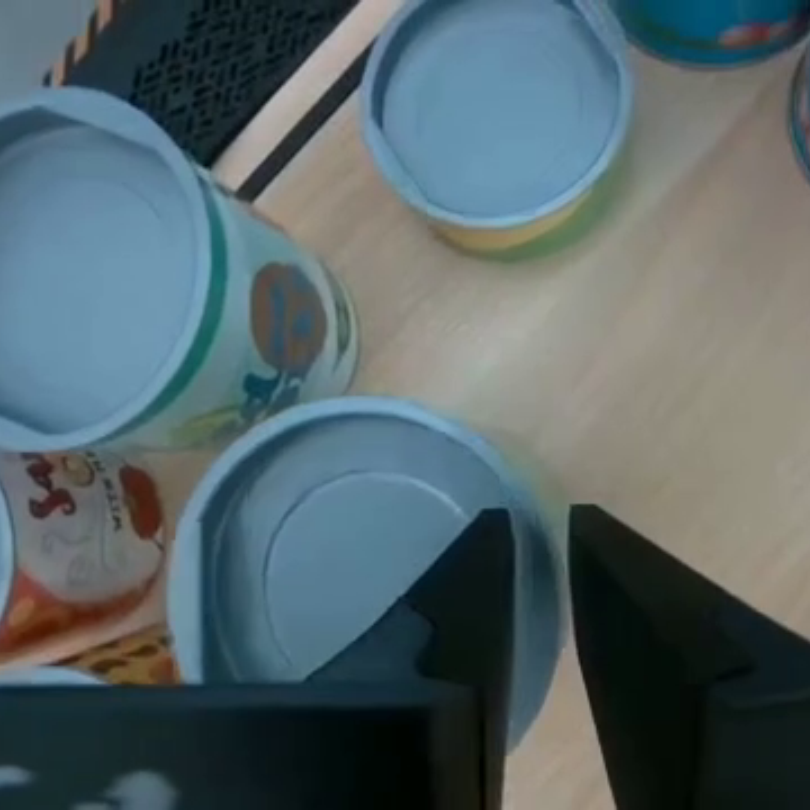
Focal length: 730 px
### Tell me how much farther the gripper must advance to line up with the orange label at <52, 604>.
approx. 4.2 cm

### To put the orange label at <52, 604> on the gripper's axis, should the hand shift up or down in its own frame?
down

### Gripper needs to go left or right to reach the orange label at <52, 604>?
left

